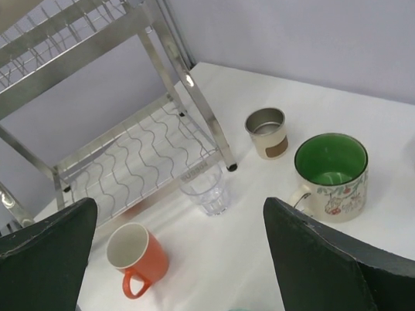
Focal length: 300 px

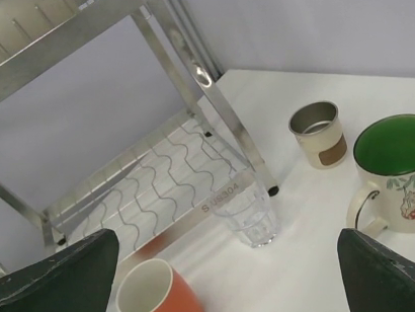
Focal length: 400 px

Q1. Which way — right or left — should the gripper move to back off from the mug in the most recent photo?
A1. Left.

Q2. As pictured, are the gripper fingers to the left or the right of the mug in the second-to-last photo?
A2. Left.

